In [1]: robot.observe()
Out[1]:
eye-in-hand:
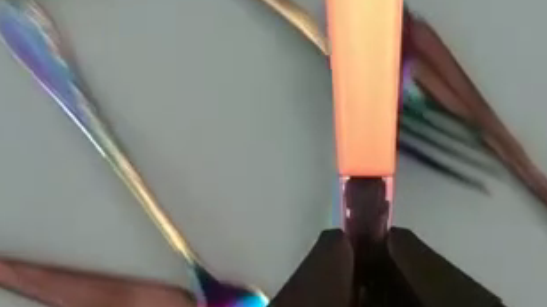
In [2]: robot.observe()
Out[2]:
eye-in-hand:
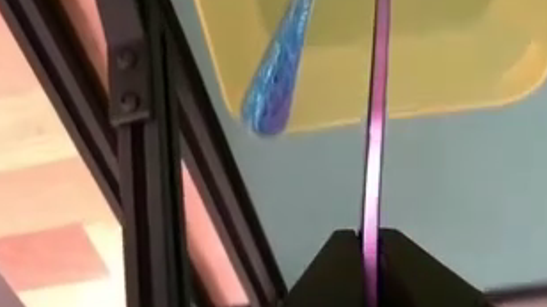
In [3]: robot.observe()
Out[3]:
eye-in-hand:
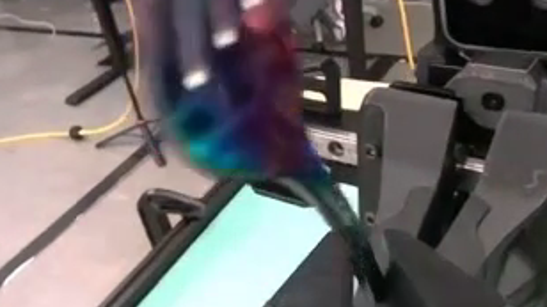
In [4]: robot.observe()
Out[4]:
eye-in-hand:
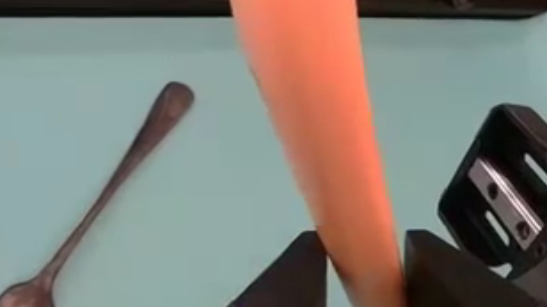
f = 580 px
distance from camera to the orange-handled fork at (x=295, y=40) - 0.073 metres
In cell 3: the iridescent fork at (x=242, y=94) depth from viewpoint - 0.063 metres
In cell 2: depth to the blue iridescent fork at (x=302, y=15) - 0.226 metres
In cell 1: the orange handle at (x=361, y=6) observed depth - 0.078 metres
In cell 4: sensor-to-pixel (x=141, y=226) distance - 0.299 metres
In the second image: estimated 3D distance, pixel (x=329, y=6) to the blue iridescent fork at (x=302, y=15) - 0.050 metres
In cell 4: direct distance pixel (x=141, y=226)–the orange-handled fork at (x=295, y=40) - 0.242 metres
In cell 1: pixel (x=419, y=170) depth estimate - 0.195 metres
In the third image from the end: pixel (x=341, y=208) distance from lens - 0.333 metres
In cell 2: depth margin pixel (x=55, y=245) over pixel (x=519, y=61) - 0.154 metres
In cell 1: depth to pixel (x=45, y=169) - 0.195 metres
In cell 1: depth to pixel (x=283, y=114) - 0.202 metres
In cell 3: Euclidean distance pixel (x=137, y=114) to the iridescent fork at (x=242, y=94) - 2.665 metres
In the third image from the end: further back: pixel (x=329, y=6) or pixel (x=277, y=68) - Pixel (x=329, y=6)
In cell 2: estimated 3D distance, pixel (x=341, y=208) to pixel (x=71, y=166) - 0.159 metres
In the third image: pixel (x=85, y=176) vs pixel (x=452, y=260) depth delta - 2.201 metres
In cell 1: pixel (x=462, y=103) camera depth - 0.200 metres
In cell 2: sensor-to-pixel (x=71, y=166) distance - 0.343 metres
